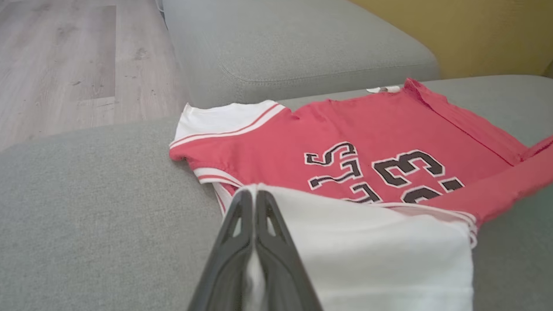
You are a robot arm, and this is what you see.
- Find which of the spot at (73,240) and the yellow wall at (465,3) lies farther from the camera. Use a full sentence.
- Depth comparison of the spot at (73,240) and the yellow wall at (465,3): the farther is the yellow wall at (465,3).
- How far is the spot at (177,110) from me, looking through this camera? Use a full sentence.
- The distance between the lens and the spot at (177,110) is 40.4 inches.
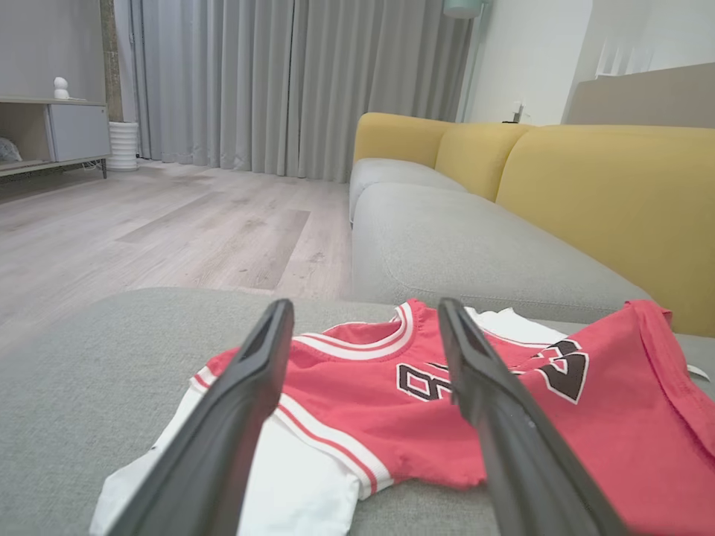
- Find which of the jersey at (409,416) and the spot at (630,305) lies farther from the camera. Use a full sentence.
- Depth comparison of the jersey at (409,416) and the spot at (630,305): the farther is the spot at (630,305).
- How far is the spot at (553,196) from me, looking through this camera? Use a full sentence.
- The distance between the lens and the spot at (553,196) is 46.1 inches.
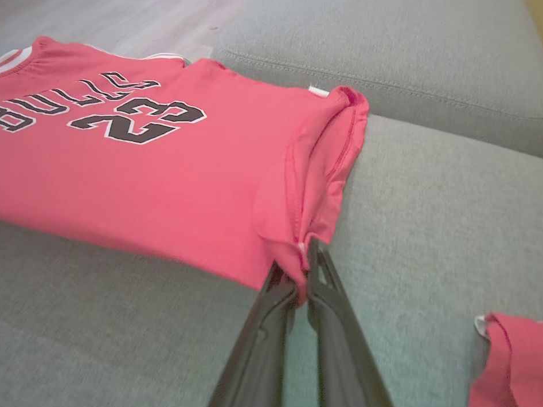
- Find which of the spot at (235,124) and the spot at (469,349) lies farther from the camera. Use a full sentence.
- Depth comparison of the spot at (235,124) and the spot at (469,349): the farther is the spot at (235,124).
- How far is the spot at (164,382) from me, looking through this camera? Use a full sentence.
- The distance between the lens and the spot at (164,382) is 5.5 inches.
